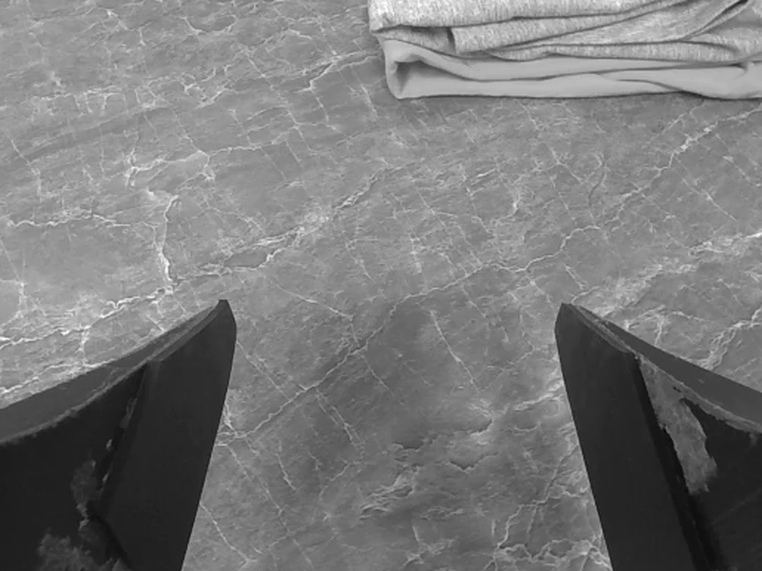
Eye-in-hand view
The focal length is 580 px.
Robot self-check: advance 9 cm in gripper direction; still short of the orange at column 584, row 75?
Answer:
yes
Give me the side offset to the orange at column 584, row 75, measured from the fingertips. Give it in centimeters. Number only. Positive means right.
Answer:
8.5
